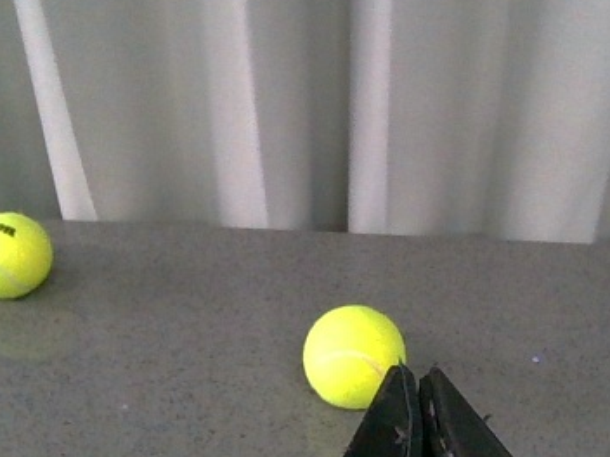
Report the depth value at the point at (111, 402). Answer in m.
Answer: Somewhere near 0.48m.
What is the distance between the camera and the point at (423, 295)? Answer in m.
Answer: It's 0.57m away.
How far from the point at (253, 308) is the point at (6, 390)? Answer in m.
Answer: About 0.19m apart.
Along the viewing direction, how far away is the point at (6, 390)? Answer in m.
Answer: Close to 0.49m.
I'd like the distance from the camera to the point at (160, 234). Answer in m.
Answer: The camera is 0.67m from the point at (160, 234).
